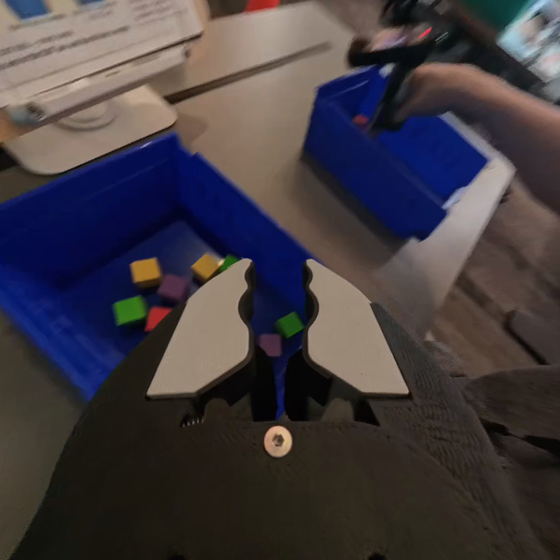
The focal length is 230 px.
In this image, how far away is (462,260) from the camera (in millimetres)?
459

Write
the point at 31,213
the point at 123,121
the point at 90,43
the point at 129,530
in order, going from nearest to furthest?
the point at 129,530 < the point at 31,213 < the point at 90,43 < the point at 123,121

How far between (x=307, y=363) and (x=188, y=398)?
34 millimetres

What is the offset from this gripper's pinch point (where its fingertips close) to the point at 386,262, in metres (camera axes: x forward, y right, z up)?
(0.264, 0.185, 0.020)

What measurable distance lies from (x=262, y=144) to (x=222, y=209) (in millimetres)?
219

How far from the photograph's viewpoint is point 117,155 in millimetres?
230

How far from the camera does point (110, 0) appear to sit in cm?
24.1

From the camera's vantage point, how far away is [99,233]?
10.60 inches

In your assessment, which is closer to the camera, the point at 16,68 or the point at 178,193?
the point at 16,68

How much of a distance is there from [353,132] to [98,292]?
416 mm

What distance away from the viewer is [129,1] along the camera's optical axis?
0.827 feet

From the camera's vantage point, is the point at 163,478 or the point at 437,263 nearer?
the point at 163,478

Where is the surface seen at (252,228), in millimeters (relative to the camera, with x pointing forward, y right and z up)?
(278, -33, 61)

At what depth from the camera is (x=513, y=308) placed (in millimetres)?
1497

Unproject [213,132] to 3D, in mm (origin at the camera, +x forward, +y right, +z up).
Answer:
(412, -116, 259)

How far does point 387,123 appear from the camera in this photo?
1.421ft

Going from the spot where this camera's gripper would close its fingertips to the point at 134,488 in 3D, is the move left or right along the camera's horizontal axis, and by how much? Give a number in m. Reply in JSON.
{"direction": "left", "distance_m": 0.026}

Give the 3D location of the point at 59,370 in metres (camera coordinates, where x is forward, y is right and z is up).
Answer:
(0.240, -0.226, -0.093)

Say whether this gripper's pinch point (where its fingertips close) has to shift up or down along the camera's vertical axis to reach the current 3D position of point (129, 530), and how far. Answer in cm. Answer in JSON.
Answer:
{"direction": "down", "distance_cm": 5.1}

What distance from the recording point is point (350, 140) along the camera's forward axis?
0.377 meters

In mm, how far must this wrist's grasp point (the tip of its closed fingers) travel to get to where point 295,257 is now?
122

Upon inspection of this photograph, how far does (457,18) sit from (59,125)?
1.936 m

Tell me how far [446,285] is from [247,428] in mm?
485

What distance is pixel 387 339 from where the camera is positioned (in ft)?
0.255

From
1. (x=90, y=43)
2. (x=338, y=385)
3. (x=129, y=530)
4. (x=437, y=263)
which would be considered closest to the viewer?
(x=129, y=530)

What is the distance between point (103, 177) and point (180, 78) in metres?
0.342

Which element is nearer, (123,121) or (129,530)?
(129,530)
